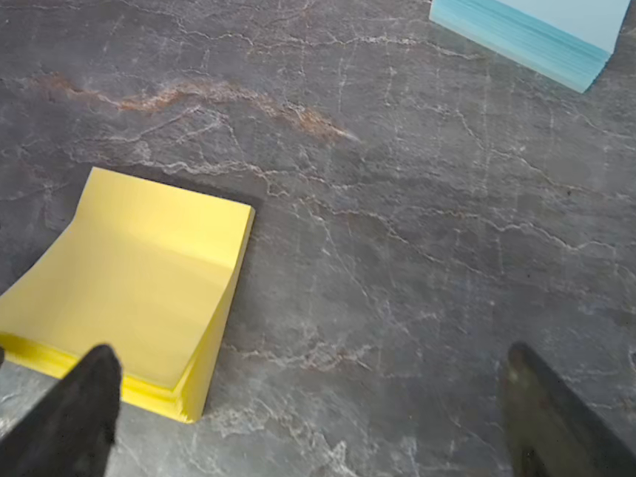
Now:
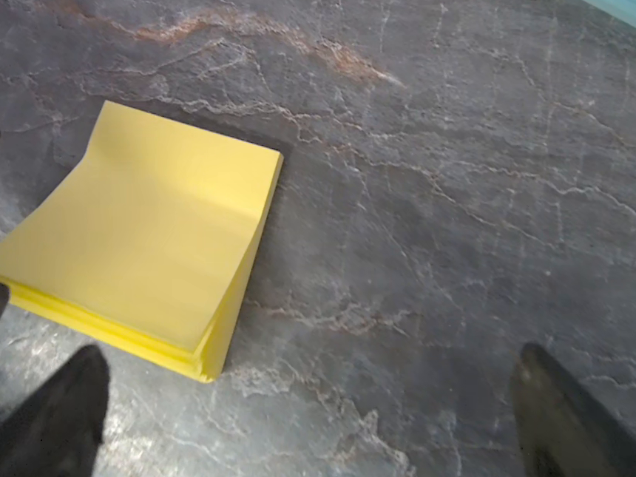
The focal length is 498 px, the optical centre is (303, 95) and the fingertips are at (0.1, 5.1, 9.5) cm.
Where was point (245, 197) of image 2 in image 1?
[220, 248]
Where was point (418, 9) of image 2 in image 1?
[371, 72]
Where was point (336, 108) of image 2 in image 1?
[301, 164]
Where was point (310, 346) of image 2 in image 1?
[282, 385]
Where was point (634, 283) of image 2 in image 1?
[567, 308]
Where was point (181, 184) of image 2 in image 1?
[162, 240]
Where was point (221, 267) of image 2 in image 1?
[199, 312]
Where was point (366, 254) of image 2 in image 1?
[331, 296]
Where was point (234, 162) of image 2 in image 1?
[211, 217]
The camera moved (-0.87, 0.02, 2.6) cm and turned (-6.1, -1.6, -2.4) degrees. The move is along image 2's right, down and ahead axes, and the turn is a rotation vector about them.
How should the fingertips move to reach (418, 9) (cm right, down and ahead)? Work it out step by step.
In image 1: (371, 72)
Lens distortion: small
Without the rotation = (371, 72) rotated by (6.1, 1.6, 2.4) degrees = (388, 21)
Shift in x = 388 - 418 = -30 px
Pixels from centre = 388 - 303 = 85 px
Depth = (focal length × move right - pixels from centre × move ahead) / shift = (498 × (-0.87) - 85 × 2.6) / (-30) = (-433.26 - 221) / (-30) = -654.26 / (-30) = 21.8 cm
Right of the camera ≈ 5.1 cm
Down from the camera ≈ -3.5 cm
Offset = (right, down, depth) - fingertips = (5.1, -3.5, 21.8) - (0.1, 5.1, 9.5) = (5.0, -8.6, 12.3) cm
Between the fingers? no
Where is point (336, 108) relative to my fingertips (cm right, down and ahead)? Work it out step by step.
In image 1: (301, 164)
Lens distortion: small
Without the rotation = (301, 164) rotated by (6.1, 1.6, 2.4) degrees = (313, 111)
Shift in x = 313 - 336 = -23 px
Pixels from centre = 313 - 303 = 10 px
Depth = (focal length × move right - pixels from centre × move ahead) / shift = (498 × (-0.87) - 10 × 2.6) / (-23) = (-433.26 - 26) / (-23) = -459.26 / (-23) = 20.0 cm
Right of the camera = (x - centre x) × depth / focal length = (336 - 303) × 20.0 / 498 = 1.3 cm
Down from the camera = (y - centre y) × depth / focal length = (108 - 95) × 20.0 / 498 = 0.5 cm
Offset = (right, down, depth) - fingertips = (1.3, 0.5, 20.0) - (0.1, 5.1, 9.5) = (1.2, -4.6, 10.5) cm
Between the fingers? no
